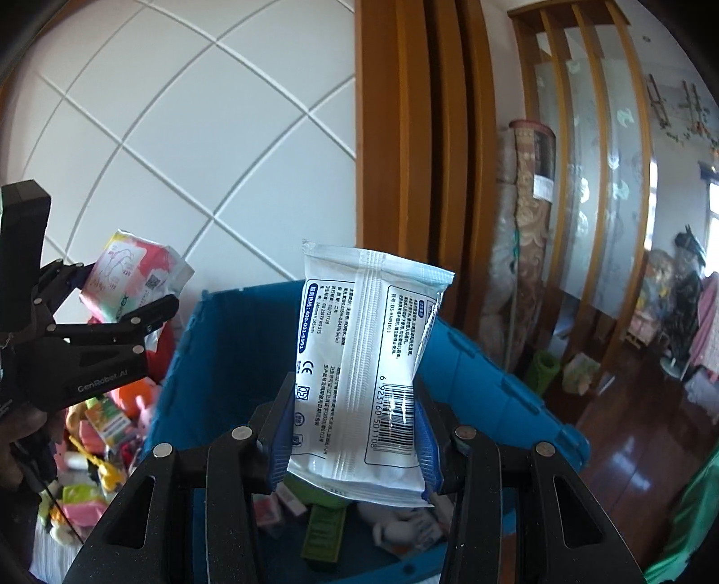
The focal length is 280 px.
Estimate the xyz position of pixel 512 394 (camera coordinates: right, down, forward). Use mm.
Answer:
(178, 99, 264)

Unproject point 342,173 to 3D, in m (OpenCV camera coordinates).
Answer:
(-0.036, -0.414, 0.793)

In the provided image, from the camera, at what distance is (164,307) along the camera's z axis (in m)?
0.157

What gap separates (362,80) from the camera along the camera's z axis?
58.4cm

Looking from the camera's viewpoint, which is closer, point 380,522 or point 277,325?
point 380,522

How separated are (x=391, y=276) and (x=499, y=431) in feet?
0.892

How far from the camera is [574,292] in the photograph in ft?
3.284

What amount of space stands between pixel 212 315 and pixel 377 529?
19.88 inches

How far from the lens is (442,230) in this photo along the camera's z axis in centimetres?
82.9

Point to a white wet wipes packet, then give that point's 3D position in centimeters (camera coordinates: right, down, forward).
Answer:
[364, 359], at (0.4, 2.2, 11.7)

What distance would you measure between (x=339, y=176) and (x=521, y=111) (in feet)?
3.315

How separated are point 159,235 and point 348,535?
0.886m

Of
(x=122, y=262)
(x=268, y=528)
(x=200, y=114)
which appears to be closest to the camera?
(x=122, y=262)

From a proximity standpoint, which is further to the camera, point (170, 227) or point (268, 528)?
point (170, 227)

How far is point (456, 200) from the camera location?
78.9cm

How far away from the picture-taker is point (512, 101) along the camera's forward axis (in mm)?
864

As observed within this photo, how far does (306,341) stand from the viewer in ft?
0.390

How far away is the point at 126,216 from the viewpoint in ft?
1.968
